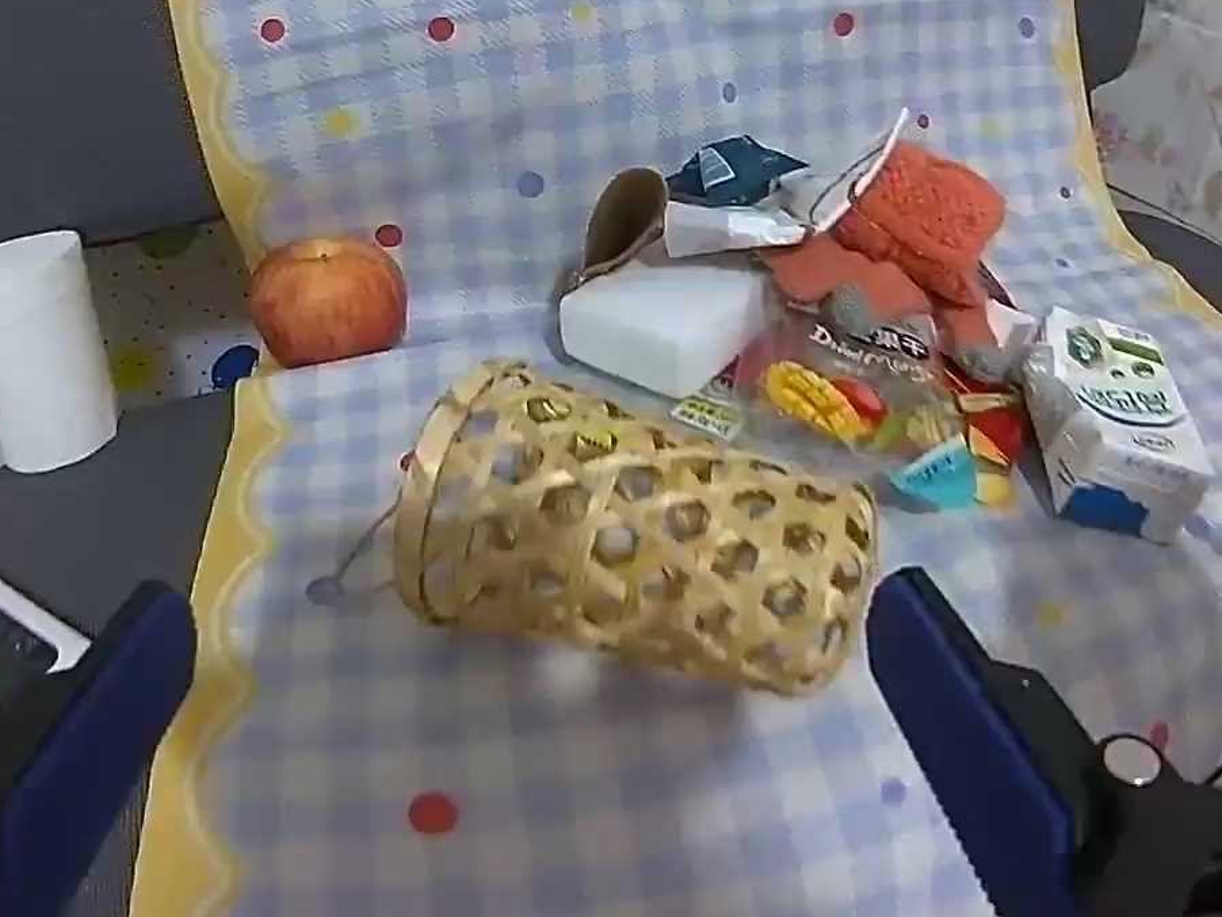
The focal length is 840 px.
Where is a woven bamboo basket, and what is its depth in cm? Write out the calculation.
Position in the image: (566, 518)
Opposite edges: (611, 652), (658, 423)
Size in pixels = √((658 - 611)² + (652 - 423)²) = 234 px
Actual size ≈ 6.8 cm
Depth = focal length · actual size / size in pixels = 840 · 6.8 / 234 = 24.4 cm
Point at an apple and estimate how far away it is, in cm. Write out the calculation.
Position in the image: (325, 297)
Opposite edges: (249, 310), (406, 286)
Size in pixels = √((406 - 249)² + (310 - 286)²) = 159 px
Actual size ≈ 8.1 cm
Depth = focal length · actual size / size in pixels = 840 · 8.1 / 159 = 42.8 cm
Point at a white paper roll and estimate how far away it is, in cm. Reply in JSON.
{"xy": [25, 304], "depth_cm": 33.6}
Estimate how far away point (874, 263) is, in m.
0.36
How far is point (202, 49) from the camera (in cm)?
36.7
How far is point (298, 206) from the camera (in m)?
0.43
